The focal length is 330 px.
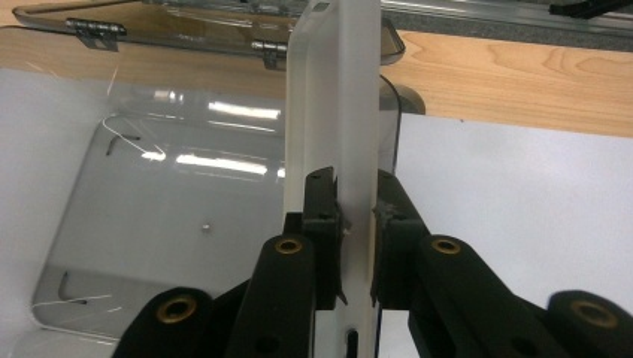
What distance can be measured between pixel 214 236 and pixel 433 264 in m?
0.200

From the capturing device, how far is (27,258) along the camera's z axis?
0.236 m

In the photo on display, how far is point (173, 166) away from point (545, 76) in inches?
13.16

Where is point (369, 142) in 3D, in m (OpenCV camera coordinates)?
(0.013, -0.009, 0.080)

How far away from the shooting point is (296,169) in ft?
0.610

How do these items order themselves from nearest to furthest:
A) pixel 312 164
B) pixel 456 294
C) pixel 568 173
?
pixel 456 294
pixel 312 164
pixel 568 173

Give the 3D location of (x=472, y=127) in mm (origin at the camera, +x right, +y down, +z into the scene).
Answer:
(126, -41, 261)

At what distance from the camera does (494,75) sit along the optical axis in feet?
0.969

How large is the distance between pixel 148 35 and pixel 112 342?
20.1 centimetres

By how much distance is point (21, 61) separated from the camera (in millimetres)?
285

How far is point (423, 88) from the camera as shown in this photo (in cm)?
29.3

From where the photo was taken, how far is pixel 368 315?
0.085 meters

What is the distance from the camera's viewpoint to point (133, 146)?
0.849 feet

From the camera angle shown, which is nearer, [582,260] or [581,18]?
[582,260]

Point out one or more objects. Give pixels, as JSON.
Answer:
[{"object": "flat frosted-white plate", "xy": [336, 112]}]

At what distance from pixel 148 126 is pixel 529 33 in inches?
46.54

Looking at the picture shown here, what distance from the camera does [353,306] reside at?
0.276 ft

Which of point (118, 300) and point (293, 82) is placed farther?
point (118, 300)
